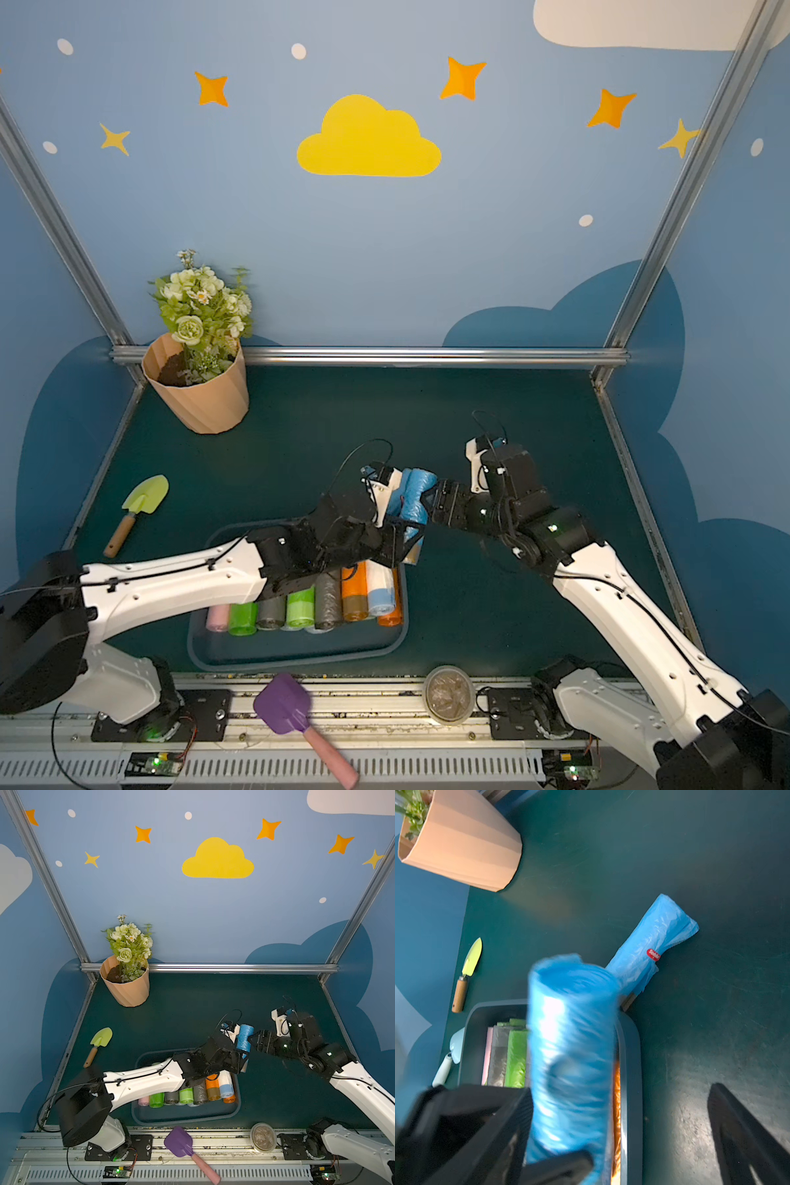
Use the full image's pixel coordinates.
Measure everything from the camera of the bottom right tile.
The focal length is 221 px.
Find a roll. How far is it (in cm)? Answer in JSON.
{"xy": [572, 1050], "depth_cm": 11.1}
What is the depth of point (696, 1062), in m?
0.255
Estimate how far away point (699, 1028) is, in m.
0.258
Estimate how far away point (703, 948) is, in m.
0.269
